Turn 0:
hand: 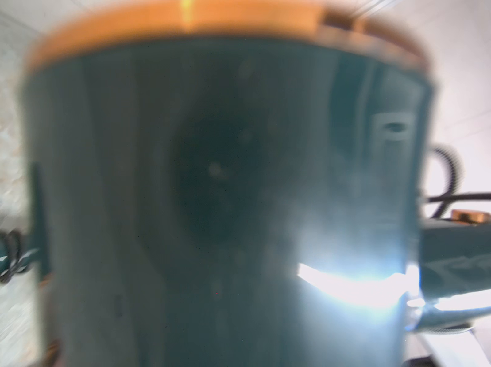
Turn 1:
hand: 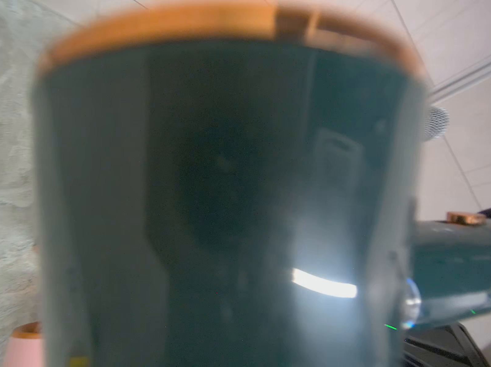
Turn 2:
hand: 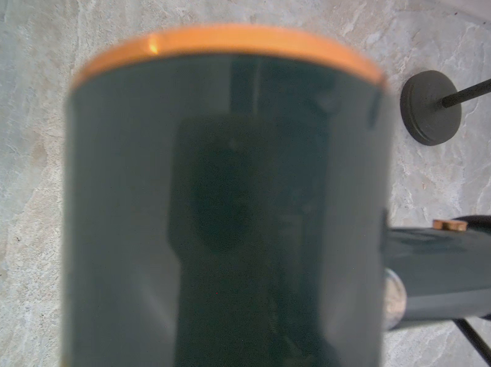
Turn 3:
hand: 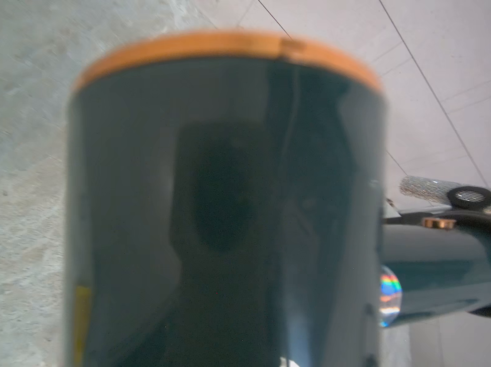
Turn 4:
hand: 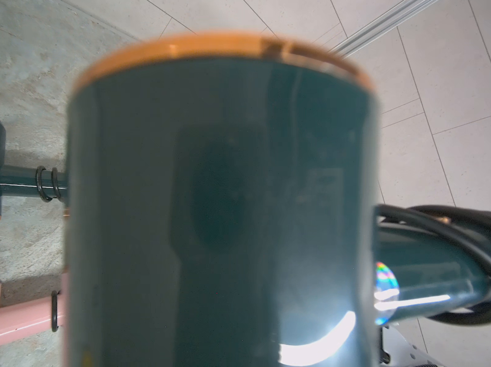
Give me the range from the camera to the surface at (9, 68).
0.250 m
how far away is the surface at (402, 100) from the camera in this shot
0.665 m
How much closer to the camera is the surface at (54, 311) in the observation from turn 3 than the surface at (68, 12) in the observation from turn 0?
0.167 m
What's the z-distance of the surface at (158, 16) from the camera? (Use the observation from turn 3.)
0.315 m
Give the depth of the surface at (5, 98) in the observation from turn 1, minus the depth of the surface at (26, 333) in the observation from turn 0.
0.038 m
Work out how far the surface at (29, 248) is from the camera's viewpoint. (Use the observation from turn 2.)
0.176 m
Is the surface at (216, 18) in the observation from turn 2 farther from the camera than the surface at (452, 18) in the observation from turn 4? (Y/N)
N
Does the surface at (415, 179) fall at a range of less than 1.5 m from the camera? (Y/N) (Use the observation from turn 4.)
Y
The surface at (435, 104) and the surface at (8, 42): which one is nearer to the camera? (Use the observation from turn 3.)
the surface at (8, 42)
